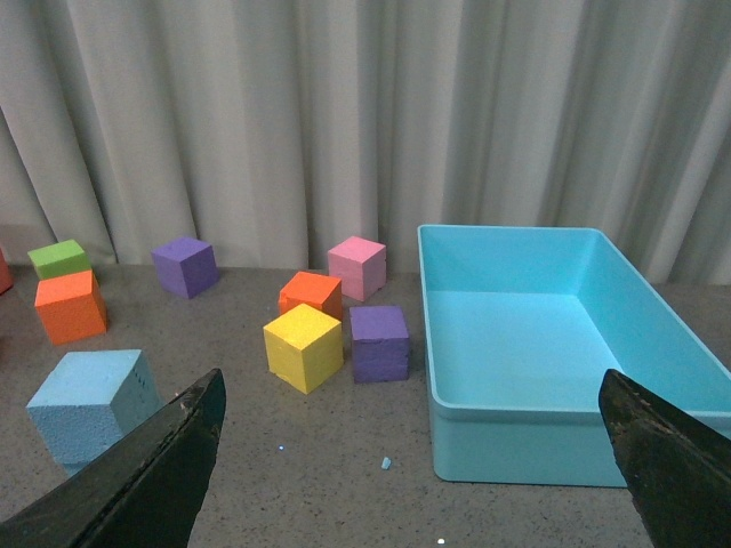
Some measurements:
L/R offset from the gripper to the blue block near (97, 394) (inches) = 8 left
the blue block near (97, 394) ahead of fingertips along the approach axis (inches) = 6
